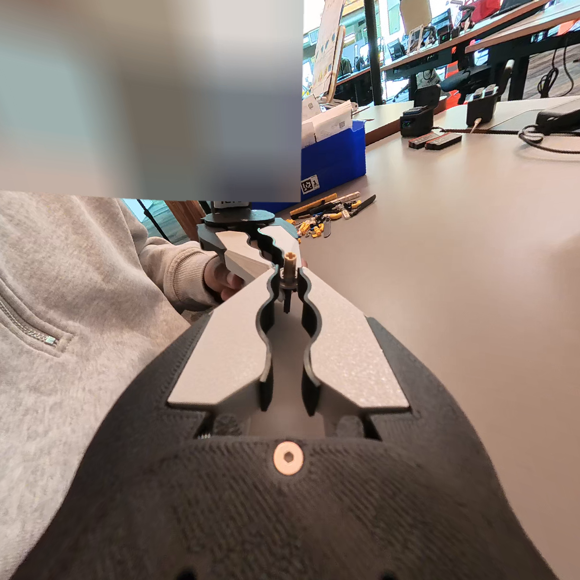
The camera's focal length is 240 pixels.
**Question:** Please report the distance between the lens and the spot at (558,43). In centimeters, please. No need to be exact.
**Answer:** 128

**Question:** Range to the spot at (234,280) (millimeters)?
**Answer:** 243

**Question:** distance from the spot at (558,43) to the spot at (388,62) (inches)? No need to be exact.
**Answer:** 181

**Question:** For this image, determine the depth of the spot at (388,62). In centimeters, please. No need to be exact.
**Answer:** 467

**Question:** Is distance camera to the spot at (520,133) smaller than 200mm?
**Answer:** no

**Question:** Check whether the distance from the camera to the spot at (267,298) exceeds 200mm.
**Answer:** no

